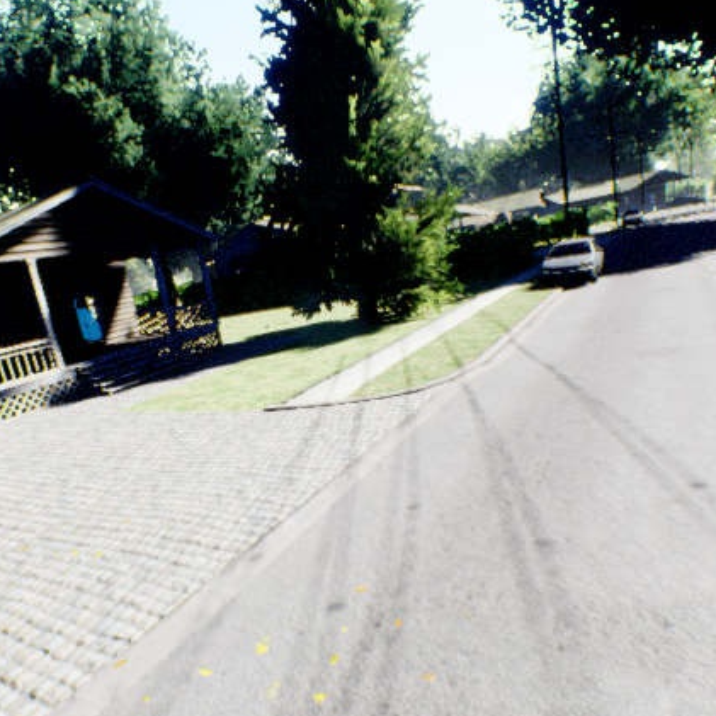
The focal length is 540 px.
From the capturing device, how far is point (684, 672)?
339 centimetres

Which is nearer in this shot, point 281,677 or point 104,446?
point 281,677

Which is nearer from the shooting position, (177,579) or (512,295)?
(177,579)

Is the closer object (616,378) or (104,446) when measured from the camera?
(616,378)

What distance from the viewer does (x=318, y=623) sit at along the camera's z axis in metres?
4.18

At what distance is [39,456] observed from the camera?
10386mm

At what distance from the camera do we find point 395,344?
51.7ft

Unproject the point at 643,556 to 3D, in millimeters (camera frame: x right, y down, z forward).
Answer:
(2242, 1610, 4567)

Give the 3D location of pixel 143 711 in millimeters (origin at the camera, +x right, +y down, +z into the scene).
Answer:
(-1474, 2433, 3447)

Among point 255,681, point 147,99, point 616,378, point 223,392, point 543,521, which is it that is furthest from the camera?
point 147,99

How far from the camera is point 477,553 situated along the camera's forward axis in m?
4.89

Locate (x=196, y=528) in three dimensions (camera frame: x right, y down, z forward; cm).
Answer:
(-189, 198, 601)

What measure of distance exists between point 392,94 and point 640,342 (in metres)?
12.9

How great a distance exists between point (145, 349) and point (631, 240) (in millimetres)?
35536

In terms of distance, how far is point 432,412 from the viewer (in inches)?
360

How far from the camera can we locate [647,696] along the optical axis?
325cm

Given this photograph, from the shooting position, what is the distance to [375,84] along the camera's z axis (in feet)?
66.8

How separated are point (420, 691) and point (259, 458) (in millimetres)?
5048

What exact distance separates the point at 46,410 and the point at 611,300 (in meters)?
17.3

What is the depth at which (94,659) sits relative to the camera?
13.2 ft

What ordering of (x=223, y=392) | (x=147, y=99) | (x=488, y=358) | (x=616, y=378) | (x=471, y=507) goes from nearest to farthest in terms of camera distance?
(x=471, y=507), (x=616, y=378), (x=488, y=358), (x=223, y=392), (x=147, y=99)

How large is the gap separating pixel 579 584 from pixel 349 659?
73.5 inches

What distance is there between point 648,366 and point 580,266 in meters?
12.7
